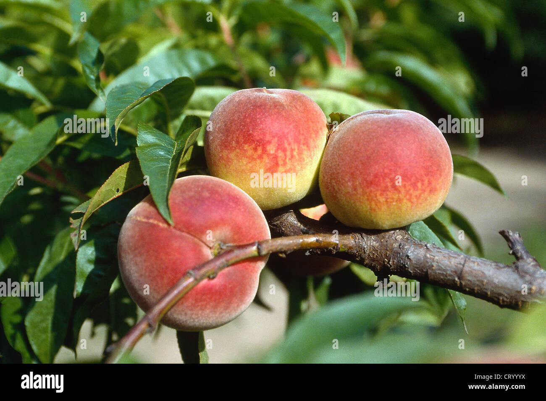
In the real world, the longest dimension of the cluster of peaches at (279, 178) is about seventeen centimetres.
Measured from the camera, the green leaf at (335, 326) is twenty-three centimetres away.
The true width of the ripe peach at (192, 248) is seven centimetres.
